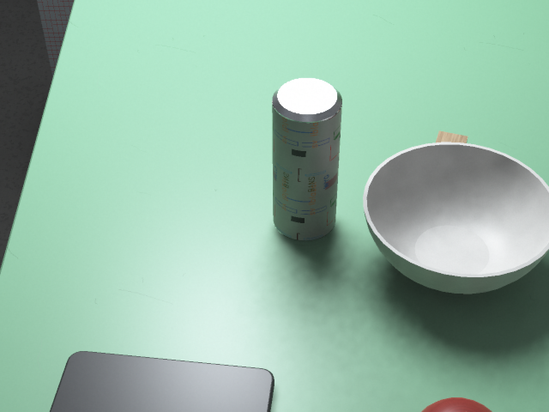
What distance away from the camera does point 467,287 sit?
2.276 ft

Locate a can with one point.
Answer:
(305, 158)

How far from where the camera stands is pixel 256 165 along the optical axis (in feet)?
2.810

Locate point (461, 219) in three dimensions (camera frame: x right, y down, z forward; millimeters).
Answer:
(158, 11, 797)

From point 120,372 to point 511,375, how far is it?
0.284 m

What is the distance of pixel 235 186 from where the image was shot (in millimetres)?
836

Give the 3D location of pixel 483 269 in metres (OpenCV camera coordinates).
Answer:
(0.168, 0.051, 0.757)

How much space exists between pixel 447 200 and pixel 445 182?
1.5 cm

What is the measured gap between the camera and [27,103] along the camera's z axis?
246.1cm

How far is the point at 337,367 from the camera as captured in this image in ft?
2.275

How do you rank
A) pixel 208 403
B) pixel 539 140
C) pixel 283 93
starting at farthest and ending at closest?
1. pixel 539 140
2. pixel 283 93
3. pixel 208 403

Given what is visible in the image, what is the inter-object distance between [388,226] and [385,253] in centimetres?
6.4

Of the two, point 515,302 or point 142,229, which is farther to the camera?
point 142,229

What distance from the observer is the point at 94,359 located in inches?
27.16

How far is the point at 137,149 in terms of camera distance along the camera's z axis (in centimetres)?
87.3

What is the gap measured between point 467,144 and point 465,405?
26.2cm

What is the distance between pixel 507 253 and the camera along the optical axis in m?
0.764

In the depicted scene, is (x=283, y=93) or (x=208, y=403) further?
(x=283, y=93)
